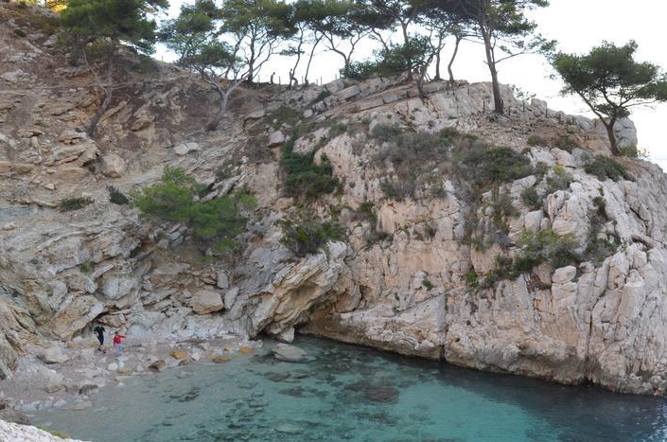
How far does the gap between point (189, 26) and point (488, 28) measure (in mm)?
20767

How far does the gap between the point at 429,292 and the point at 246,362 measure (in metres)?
9.53

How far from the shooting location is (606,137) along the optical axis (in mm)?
34116

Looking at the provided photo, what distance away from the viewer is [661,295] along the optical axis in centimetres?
2243

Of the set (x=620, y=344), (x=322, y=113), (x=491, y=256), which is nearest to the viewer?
(x=620, y=344)

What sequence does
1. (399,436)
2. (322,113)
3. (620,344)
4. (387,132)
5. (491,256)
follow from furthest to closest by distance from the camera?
(322,113) > (387,132) > (491,256) > (620,344) > (399,436)

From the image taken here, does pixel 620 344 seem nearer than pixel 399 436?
No

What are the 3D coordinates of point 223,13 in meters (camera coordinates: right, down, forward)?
(-7.85, -15.07, 42.27)

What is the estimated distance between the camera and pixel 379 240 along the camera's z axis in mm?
29550

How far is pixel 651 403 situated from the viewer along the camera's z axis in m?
20.3

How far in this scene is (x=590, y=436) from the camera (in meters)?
18.1

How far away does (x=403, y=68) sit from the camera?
1549 inches

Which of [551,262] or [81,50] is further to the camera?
[81,50]

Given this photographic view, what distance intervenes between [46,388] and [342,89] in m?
30.4

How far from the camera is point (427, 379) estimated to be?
23582mm

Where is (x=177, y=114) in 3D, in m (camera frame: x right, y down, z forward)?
(-10.83, -7.43, 40.49)

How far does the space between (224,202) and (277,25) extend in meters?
17.5

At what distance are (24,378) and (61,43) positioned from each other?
86.9 feet

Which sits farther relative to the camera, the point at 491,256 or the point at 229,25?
the point at 229,25

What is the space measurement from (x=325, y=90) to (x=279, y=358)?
24283 mm

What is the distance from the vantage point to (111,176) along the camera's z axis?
33827 millimetres

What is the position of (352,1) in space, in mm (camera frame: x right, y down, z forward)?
(1575, -16527, 42673)

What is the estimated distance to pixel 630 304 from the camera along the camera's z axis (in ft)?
71.3
